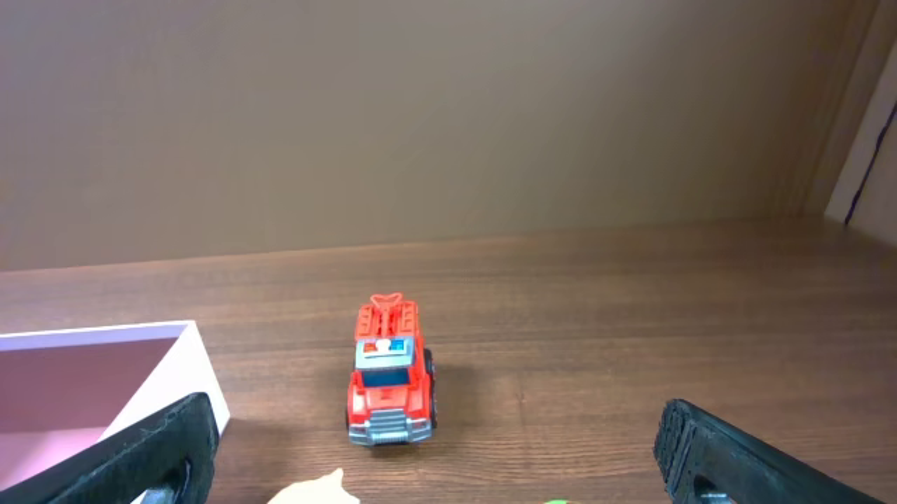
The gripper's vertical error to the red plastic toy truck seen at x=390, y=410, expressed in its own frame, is 15cm down.
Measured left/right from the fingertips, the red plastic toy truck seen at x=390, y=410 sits 4cm left.
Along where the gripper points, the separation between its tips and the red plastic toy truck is 16cm.
